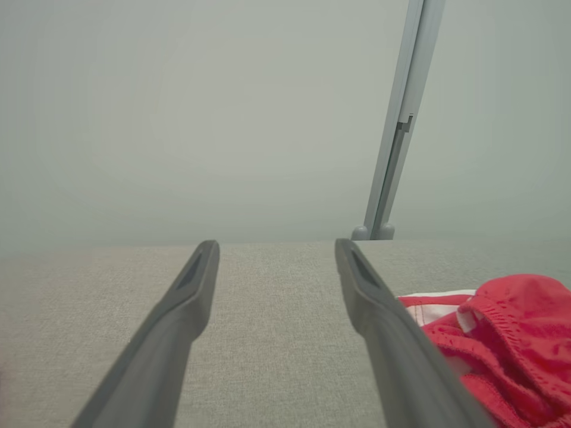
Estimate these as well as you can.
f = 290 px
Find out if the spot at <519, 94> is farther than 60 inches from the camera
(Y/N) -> N
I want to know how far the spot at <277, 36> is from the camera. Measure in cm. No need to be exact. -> The spot at <277, 36> sits about 53 centimeters away.
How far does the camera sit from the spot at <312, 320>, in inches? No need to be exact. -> That's 10 inches.
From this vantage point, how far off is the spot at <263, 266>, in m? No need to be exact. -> 0.35 meters.
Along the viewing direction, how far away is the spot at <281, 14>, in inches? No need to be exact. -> That's 20 inches.
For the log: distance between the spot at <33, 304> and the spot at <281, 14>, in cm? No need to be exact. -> It comes to 56 centimeters.
